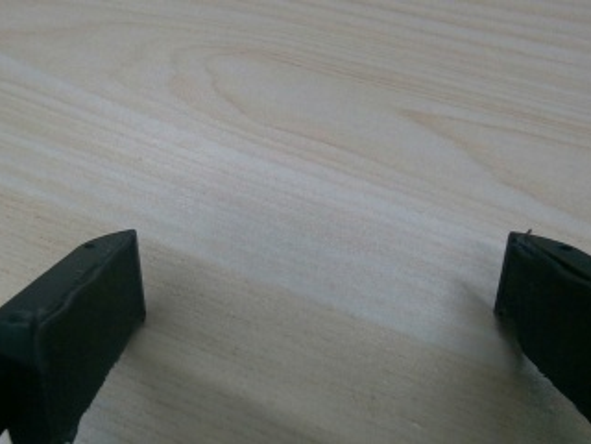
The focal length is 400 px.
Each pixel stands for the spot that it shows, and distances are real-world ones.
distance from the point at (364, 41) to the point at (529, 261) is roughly 105 mm
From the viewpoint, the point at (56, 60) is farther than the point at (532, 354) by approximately 58 mm.
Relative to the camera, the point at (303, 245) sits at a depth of 111 mm.
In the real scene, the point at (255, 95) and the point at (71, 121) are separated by 61 mm, point to point.
